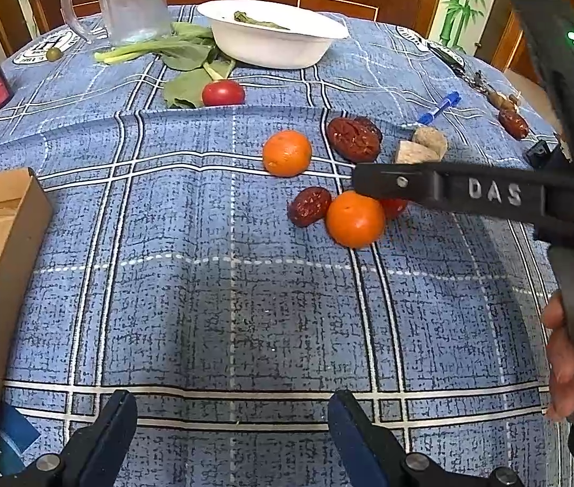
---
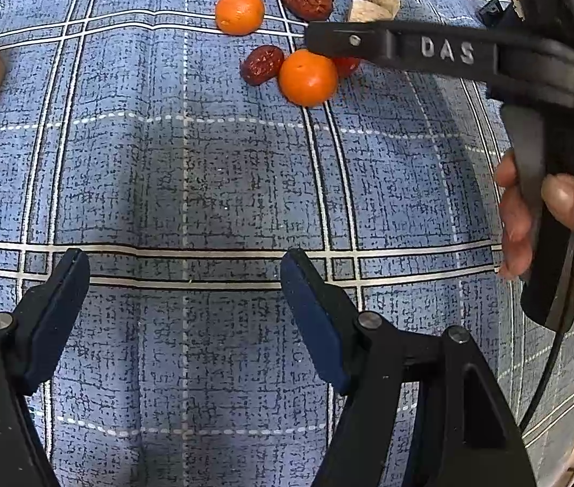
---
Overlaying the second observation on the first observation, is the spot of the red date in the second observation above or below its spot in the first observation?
above
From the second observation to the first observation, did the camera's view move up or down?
up
